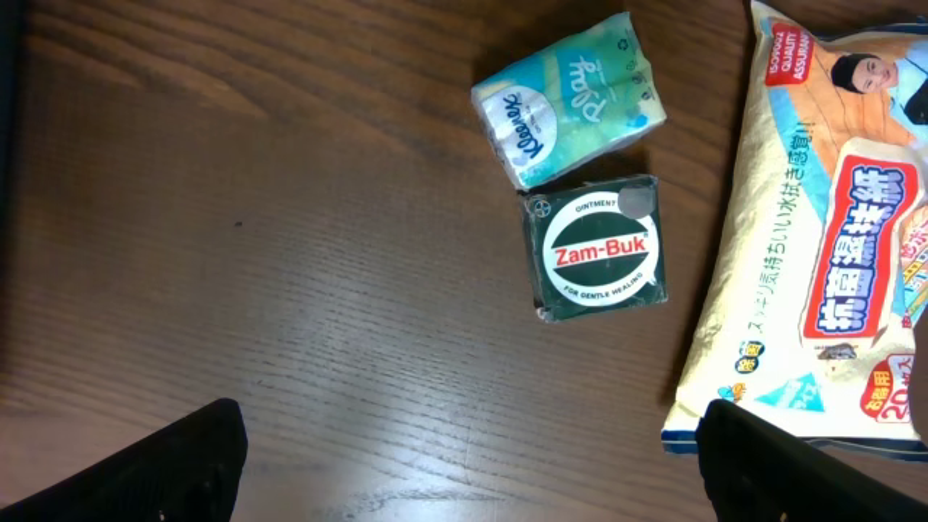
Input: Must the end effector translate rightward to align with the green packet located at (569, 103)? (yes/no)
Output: Yes
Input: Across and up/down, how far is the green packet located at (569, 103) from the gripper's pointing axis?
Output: To line the gripper up with the green packet located at (569, 103) in its own frame, it should move 4.4cm to the right and 4.4cm up.
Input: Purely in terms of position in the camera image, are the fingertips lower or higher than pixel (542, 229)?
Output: The fingertips are lower in the camera image.
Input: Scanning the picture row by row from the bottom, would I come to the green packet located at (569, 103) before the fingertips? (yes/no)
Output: No.
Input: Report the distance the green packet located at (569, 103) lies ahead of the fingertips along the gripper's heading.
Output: Along where the gripper points, the separation between its tips and the green packet located at (569, 103) is 14.2cm.
